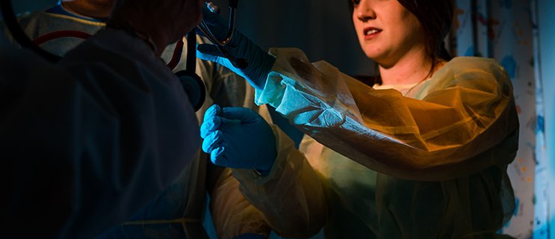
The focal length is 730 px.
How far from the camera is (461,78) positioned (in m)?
1.42

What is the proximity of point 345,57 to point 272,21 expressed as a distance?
241 millimetres

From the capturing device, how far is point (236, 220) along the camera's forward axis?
1.51 metres

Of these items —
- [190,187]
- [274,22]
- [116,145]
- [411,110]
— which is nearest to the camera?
[116,145]

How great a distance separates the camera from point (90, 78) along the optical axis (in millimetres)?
640

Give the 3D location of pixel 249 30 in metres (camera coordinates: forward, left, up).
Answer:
(2.11, 0.08, 0.26)

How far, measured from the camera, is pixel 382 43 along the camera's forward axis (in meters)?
1.61

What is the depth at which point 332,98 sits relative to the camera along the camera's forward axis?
1193mm

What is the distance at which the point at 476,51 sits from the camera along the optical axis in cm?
218

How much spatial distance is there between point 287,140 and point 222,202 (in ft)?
0.83

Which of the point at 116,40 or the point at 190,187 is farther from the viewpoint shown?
the point at 190,187

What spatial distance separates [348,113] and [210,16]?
29cm

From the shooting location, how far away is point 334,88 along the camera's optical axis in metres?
1.21

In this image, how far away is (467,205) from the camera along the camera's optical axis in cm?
144

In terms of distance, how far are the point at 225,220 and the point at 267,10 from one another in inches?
31.1

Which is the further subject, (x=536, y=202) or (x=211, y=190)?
(x=536, y=202)

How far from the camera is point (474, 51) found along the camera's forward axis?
2.18 m

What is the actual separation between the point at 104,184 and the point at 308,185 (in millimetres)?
889

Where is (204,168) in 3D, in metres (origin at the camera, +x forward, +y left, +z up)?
(1.62, 0.16, -0.11)

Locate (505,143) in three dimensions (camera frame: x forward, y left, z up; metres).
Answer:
(1.45, -0.46, -0.05)

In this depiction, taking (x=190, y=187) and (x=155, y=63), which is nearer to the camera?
(x=155, y=63)

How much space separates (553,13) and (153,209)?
54.6 inches

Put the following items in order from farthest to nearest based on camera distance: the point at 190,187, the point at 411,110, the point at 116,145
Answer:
the point at 190,187 > the point at 411,110 > the point at 116,145
